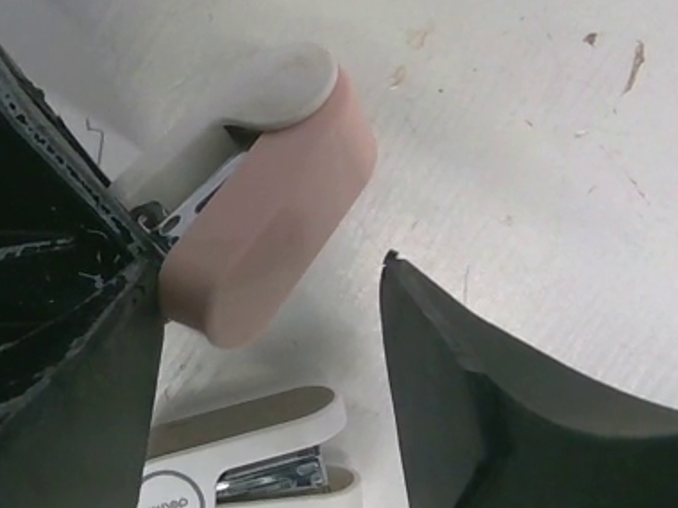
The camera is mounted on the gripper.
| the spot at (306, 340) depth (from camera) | 21 centimeters |
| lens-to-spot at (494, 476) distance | 8 centimeters |
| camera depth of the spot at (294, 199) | 14 centimeters |
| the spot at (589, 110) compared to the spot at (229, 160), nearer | The spot at (229, 160) |
